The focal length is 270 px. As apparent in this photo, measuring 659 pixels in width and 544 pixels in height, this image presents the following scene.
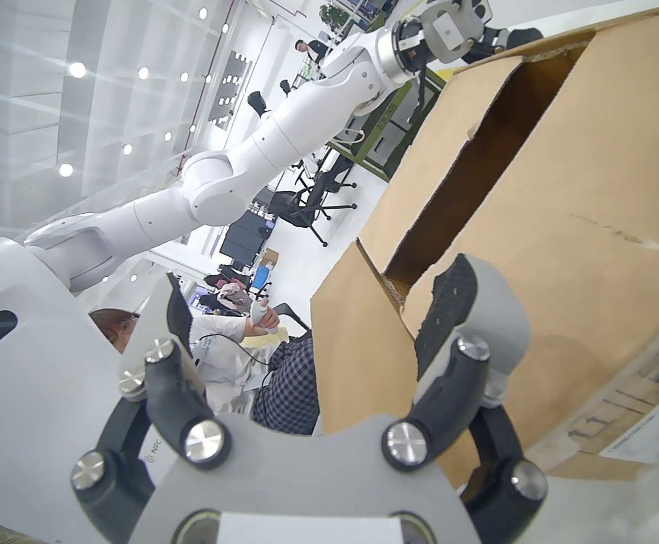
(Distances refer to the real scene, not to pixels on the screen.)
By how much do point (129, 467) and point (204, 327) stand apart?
105.7cm

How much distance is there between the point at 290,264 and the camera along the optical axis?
4.030 m

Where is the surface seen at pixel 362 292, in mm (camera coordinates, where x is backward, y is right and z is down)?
(-303, 34, 23)

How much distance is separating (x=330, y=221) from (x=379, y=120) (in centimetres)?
170.6

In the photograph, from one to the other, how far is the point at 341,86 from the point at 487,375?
0.408 meters

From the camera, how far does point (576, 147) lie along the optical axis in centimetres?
14.0

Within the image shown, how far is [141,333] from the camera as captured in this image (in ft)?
0.282

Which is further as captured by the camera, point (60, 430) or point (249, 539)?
point (60, 430)

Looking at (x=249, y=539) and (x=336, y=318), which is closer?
(x=249, y=539)

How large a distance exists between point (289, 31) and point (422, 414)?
22.350 ft

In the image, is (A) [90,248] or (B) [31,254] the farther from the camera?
(A) [90,248]

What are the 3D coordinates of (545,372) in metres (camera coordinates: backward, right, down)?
(-0.122, 0.099, 0.046)

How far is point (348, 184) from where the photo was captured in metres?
2.940

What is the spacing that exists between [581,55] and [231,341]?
1.087m

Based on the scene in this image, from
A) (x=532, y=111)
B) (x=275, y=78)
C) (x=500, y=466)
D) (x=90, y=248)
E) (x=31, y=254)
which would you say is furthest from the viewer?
(x=275, y=78)

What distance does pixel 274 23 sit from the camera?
4767mm

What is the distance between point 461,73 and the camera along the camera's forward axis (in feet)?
0.887

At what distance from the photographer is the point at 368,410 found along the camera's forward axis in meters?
0.215

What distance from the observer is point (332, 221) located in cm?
319.6

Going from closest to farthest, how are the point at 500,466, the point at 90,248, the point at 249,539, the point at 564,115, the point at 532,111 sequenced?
the point at 249,539 → the point at 500,466 → the point at 564,115 → the point at 532,111 → the point at 90,248

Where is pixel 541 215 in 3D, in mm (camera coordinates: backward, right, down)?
(-148, 119, -32)

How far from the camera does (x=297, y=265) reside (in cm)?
369.6

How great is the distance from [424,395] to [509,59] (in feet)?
0.921
